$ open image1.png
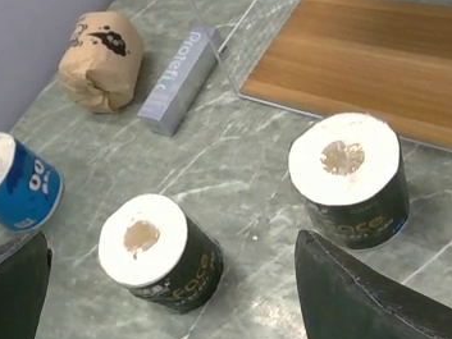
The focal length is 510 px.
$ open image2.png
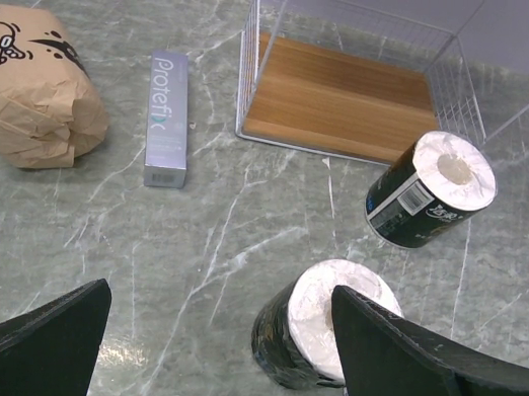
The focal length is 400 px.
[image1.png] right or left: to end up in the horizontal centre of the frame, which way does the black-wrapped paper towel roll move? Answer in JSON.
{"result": "left"}
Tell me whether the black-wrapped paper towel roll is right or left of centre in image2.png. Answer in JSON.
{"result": "right"}
